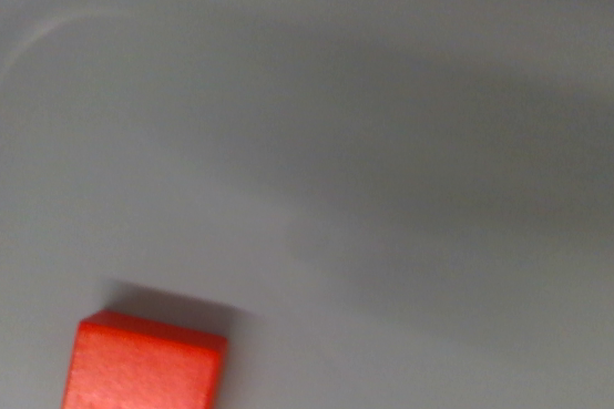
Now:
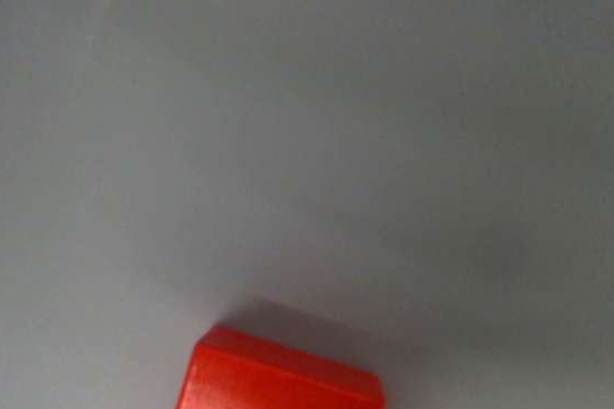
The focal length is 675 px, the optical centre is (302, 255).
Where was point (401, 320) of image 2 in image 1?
[239, 296]
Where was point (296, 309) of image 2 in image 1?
[161, 293]
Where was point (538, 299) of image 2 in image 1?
[335, 273]
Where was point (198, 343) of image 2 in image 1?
[81, 321]
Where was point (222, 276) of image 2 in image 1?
[104, 273]
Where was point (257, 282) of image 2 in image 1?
[131, 275]
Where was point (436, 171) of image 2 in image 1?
[255, 185]
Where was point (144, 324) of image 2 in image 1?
[48, 313]
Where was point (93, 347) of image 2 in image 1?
[11, 333]
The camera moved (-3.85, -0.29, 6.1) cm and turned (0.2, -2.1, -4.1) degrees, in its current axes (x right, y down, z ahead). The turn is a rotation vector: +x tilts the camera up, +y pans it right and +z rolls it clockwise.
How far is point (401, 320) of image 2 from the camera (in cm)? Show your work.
In image 1: (239, 296)
Lens distortion: small
With the camera's turn undone = (239, 296) rotated by (-0.2, 2.1, 4.1) degrees = (261, 295)
Parallax in x = 261 - 401 = -140 px
Pixels from centre = 261 - 302 = -41 px
Depth = (focal length * move right - pixels from centre * move ahead) / parallax = (675 * (-3.85) - (-41) * 6.1) / (-140) = (-2598.75 - (-250.1)) / (-140) = -2348.65 / (-140) = 16.8 cm
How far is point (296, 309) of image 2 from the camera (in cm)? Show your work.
In image 1: (161, 293)
Lens distortion: small
With the camera's turn undone = (161, 293) rotated by (-0.2, 2.1, 4.1) degrees = (184, 286)
Parallax in x = 184 - 296 = -112 px
Pixels from centre = 184 - 302 = -118 px
Depth = (focal length * move right - pixels from centre * move ahead) / parallax = (675 * (-3.85) - (-118) * 6.1) / (-112) = (-2598.75 - (-719.8)) / (-112) = -1878.95 / (-112) = 16.8 cm
